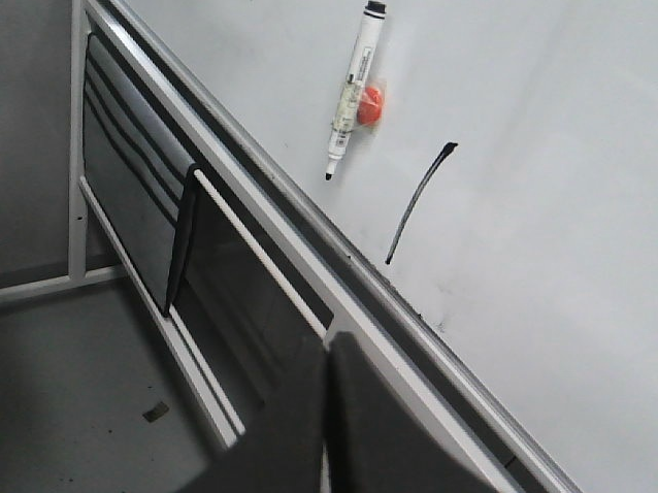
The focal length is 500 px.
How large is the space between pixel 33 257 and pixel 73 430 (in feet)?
1.27

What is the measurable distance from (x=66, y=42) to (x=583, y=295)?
906mm

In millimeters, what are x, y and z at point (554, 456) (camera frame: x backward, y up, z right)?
(-320, -131, 141)

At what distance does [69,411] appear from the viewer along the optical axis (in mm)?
1079

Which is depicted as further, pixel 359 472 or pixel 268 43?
pixel 268 43

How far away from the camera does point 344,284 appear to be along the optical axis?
0.46 meters

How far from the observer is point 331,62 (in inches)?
15.91

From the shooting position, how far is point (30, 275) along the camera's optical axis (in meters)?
1.17

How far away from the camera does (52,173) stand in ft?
3.33

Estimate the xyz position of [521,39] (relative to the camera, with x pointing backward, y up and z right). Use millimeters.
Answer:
(-282, 116, 108)

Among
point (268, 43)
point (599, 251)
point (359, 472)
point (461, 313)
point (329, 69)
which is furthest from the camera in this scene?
point (268, 43)

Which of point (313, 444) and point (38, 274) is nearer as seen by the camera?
point (313, 444)

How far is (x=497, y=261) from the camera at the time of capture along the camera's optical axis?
0.32 m

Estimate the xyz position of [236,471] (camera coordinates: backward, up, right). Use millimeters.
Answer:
(-65, -28, -12)

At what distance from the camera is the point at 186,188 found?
2.140ft

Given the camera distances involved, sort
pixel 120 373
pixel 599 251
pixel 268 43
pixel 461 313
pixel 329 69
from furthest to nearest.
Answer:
1. pixel 120 373
2. pixel 268 43
3. pixel 329 69
4. pixel 461 313
5. pixel 599 251

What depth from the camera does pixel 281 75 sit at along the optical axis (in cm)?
45.8

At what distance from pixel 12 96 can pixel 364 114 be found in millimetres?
772

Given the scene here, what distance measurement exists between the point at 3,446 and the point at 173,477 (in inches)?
12.78

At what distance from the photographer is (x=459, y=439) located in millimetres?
378

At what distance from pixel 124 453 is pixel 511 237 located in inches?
39.23

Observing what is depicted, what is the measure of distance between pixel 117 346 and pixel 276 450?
128.0 centimetres

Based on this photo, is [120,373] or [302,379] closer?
[302,379]
